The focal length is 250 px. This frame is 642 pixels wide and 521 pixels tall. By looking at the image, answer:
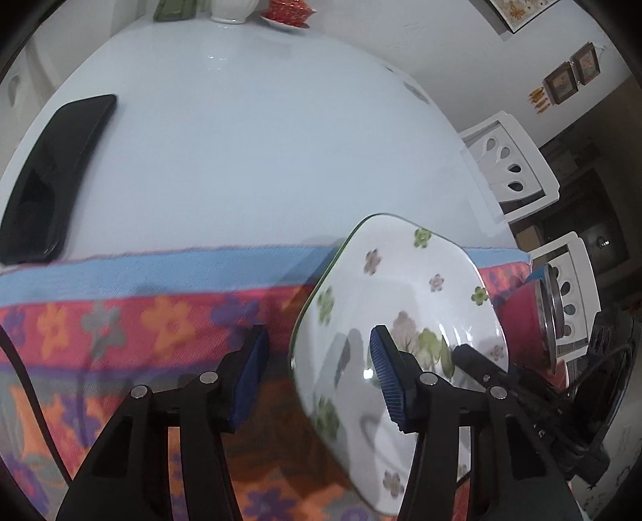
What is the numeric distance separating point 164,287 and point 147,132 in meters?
0.13

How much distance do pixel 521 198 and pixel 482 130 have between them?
0.937ft

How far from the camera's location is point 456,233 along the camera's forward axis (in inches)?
10.17

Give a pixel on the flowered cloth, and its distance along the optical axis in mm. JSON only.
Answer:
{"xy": [120, 321], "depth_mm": 88}

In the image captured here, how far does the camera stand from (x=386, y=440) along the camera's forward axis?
11.0 cm

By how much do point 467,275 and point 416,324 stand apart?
0.219 feet

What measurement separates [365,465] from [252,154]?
0.21m

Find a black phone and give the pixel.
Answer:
[52,176]

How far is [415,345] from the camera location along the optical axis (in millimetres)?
153

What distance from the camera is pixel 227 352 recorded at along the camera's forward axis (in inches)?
4.23

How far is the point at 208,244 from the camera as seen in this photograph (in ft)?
0.42

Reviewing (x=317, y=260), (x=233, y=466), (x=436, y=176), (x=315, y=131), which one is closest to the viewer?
(x=233, y=466)

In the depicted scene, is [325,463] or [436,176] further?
[436,176]

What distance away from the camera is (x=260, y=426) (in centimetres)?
9.9

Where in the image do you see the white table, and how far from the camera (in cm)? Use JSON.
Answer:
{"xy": [261, 140], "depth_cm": 17.9}

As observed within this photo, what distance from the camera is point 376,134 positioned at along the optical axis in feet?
0.87

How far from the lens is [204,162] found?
149 mm

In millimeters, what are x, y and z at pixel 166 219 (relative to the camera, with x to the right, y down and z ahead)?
(-89, -29, 123)

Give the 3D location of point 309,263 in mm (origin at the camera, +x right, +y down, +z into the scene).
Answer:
(-5, -3, 146)

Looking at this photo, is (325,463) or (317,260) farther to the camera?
(317,260)
